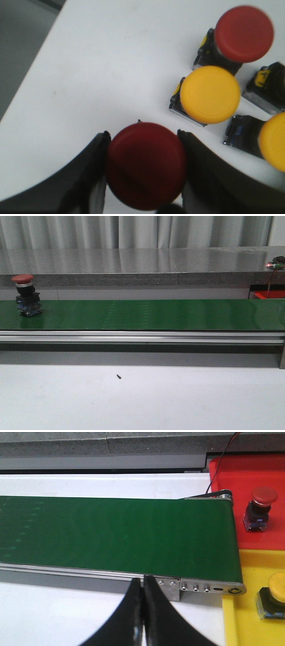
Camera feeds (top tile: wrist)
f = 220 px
- depth order the white table located at (102, 67) vs the yellow button located at (210, 94) - farther: the white table
- farther from viewpoint the spot at (231, 102) vs the spot at (189, 171): the spot at (231, 102)
- distance from camera to the spot at (147, 140): 101 mm
- camera-to-spot at (211, 200) distance: 77 mm
